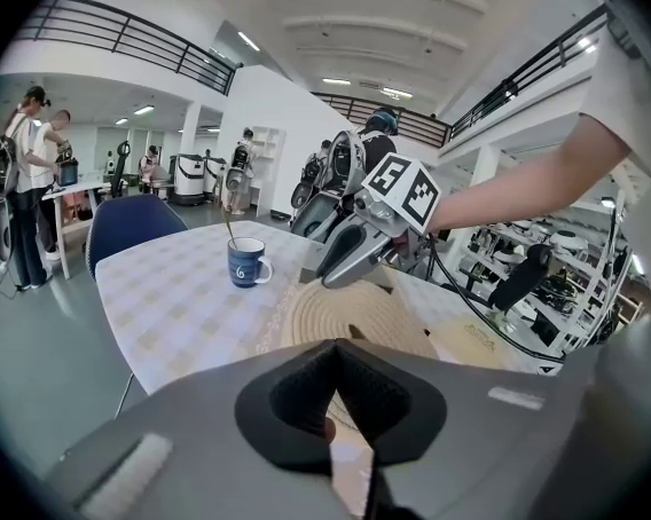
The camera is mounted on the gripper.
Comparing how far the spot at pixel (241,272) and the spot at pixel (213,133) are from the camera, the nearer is the spot at pixel (241,272).
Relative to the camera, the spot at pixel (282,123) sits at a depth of 3.02 m.
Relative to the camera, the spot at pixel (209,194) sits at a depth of 3.48 m.
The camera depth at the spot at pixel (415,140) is 3.77 m.
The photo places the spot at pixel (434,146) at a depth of 3.68 m.
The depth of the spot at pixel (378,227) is 0.21 m.
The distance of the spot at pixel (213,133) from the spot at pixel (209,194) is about 3.69 m.
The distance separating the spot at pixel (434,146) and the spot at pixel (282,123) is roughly 3.98 m.
